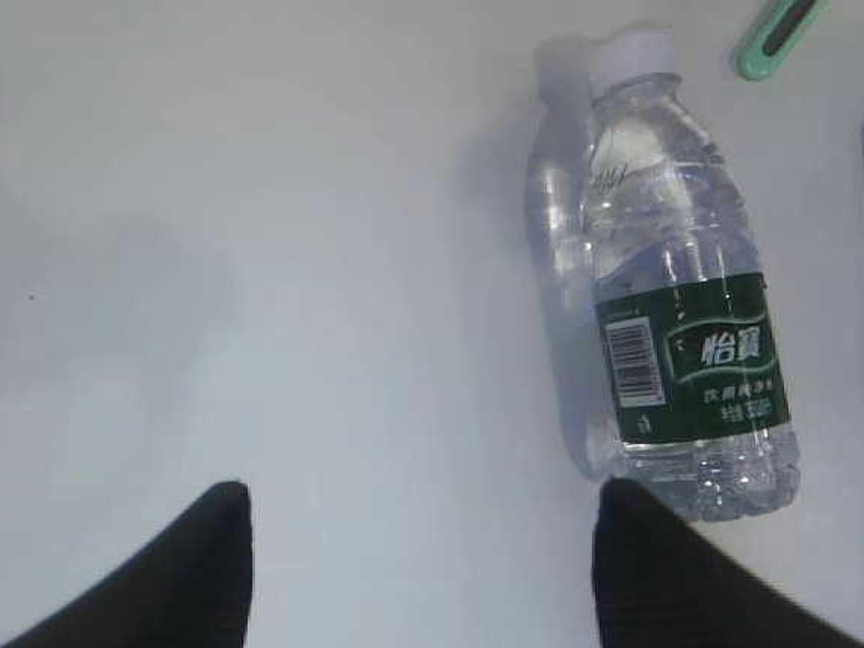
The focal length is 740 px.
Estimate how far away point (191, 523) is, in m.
0.101
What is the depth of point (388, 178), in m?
0.315
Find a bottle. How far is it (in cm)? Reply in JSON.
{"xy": [677, 280], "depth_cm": 25.8}
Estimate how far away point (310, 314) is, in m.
0.314
